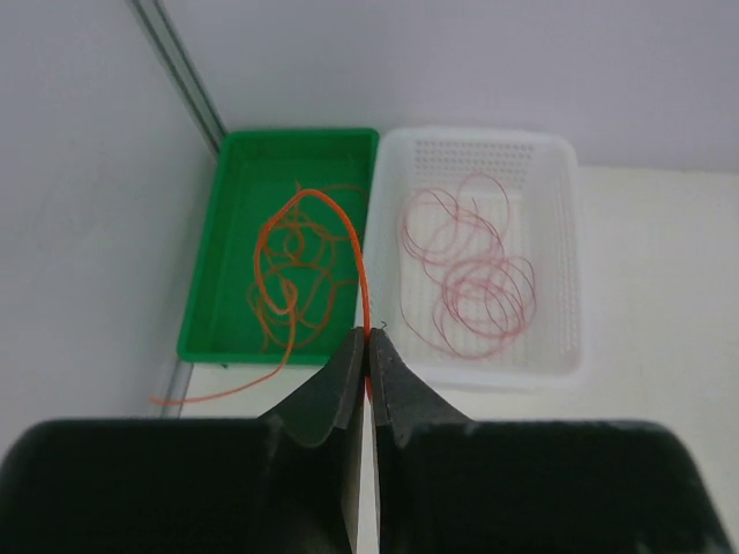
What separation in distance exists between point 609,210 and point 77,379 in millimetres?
742

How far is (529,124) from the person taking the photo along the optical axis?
2.159 ft

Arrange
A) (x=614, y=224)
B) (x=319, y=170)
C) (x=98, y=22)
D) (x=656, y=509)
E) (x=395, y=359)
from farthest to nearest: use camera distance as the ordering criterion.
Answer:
(x=319, y=170) > (x=614, y=224) > (x=98, y=22) > (x=395, y=359) > (x=656, y=509)

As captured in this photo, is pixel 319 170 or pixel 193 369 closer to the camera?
pixel 193 369

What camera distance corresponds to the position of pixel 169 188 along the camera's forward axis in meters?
0.640

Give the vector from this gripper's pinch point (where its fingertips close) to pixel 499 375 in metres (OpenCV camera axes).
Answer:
(0.139, 0.082, 0.339)

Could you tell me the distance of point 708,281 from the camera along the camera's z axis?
625mm

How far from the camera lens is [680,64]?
542mm

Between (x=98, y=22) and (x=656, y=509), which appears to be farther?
(x=98, y=22)

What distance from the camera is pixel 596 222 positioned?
67.6 cm

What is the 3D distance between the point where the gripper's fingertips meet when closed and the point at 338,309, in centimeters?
49.5

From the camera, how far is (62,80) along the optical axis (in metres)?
0.445

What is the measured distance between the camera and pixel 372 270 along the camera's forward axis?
55.1cm

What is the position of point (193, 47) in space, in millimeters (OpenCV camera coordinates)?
(-242, -319, 606)

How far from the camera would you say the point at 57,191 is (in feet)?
1.473

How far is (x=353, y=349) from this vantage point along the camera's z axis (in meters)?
0.118

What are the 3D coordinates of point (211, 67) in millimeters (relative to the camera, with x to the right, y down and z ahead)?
(-227, -305, 633)

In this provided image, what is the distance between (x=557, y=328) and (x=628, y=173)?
32.4 centimetres

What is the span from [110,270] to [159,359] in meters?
0.158

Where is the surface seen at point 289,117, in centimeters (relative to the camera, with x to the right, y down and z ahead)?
(-13.0, -26.1, 70.5)

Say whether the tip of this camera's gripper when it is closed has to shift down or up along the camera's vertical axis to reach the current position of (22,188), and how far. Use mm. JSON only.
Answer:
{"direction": "up", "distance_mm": 105}

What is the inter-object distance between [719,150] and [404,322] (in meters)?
0.529

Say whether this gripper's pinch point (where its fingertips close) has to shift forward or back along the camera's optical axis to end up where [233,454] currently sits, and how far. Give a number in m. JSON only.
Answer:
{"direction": "back", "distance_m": 0.117}

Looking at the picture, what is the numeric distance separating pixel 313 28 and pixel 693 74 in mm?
474

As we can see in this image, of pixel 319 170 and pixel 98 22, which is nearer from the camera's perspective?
pixel 98 22

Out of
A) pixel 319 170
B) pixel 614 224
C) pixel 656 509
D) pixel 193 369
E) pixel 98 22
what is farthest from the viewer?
pixel 319 170

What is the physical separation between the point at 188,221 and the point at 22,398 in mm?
344
